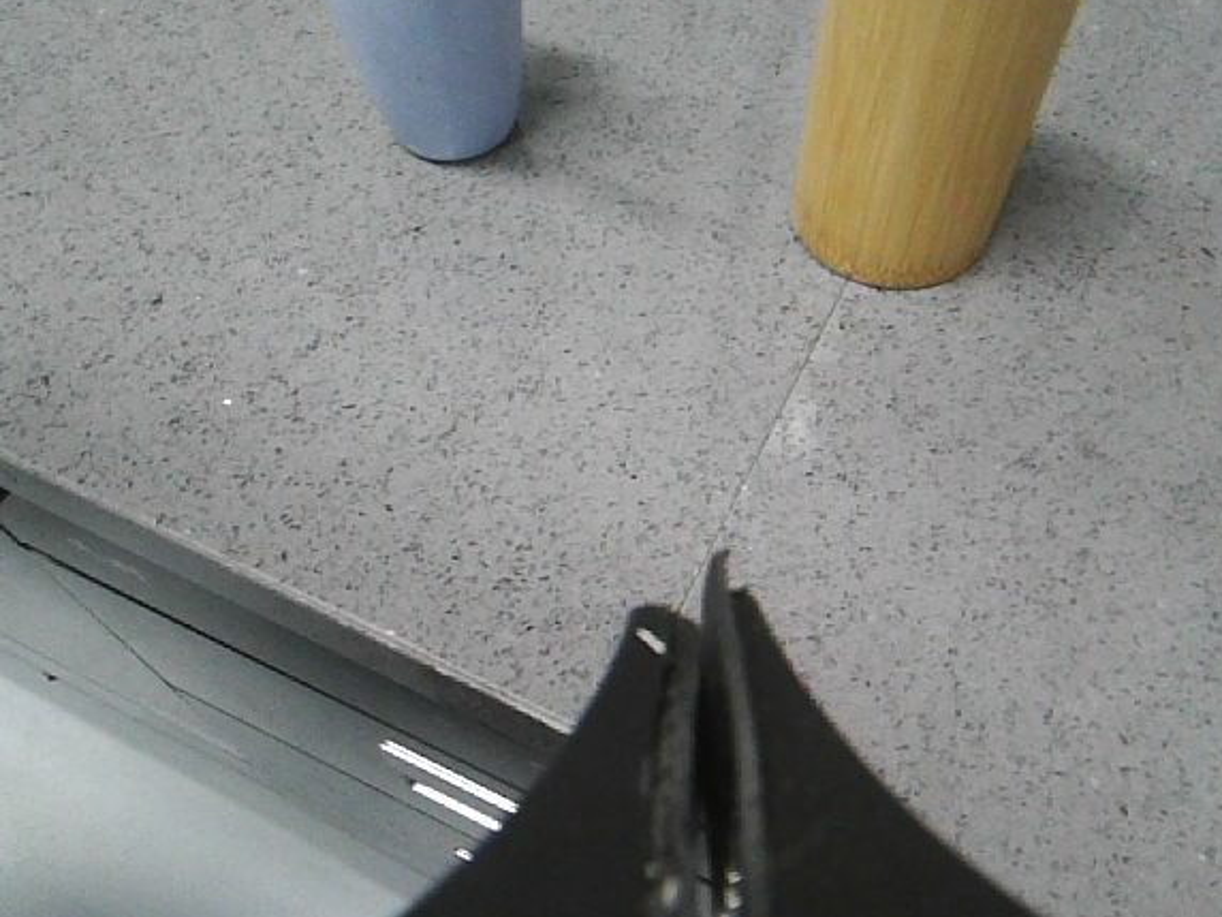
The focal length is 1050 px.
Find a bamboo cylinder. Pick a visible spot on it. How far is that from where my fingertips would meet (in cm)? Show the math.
Where the fingertips would meet: pixel (703, 683), depth: about 11.7 cm
Bamboo cylinder: pixel (941, 86), depth: about 32.8 cm
Forward = object depth - fingertip depth = 32.8 - 11.7 = 21.1 cm
Right of the fingertips: about 7.9 cm
Down from the fingertips: about -12.7 cm
Distance = sqrt(forward^2 + right^2 + down^2) = sqrt(21.1^2 + 7.9^2 + (-12.7)^2) = 25.9 cm
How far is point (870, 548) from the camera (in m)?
0.342
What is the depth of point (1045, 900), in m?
0.281
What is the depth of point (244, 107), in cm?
46.6
